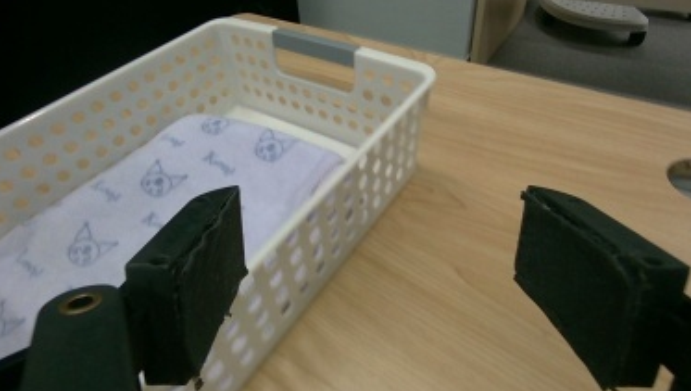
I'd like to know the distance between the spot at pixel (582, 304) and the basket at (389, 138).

Around 16.2 centimetres, point to point.

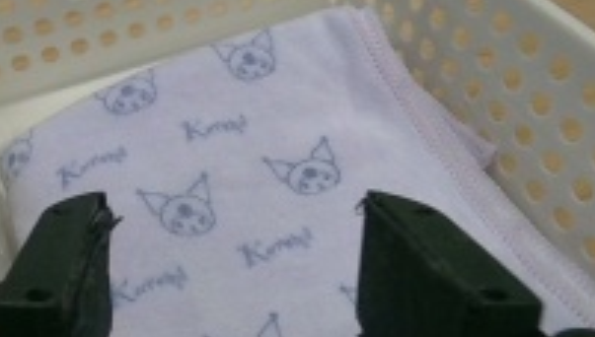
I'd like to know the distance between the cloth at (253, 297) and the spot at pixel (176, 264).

Around 2.8 centimetres, point to point.

